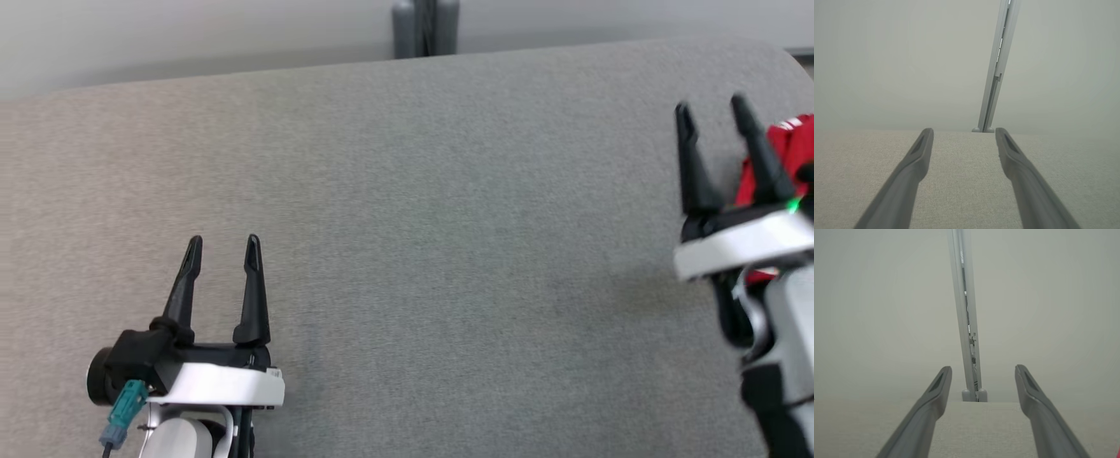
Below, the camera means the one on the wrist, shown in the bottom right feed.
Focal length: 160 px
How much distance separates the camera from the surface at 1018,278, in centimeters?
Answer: 52.5
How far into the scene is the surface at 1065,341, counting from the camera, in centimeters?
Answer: 54.7
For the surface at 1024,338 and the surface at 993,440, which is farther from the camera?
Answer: surface at 1024,338
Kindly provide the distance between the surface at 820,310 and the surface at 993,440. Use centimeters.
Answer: 90.2
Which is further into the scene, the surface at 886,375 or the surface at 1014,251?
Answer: surface at 886,375
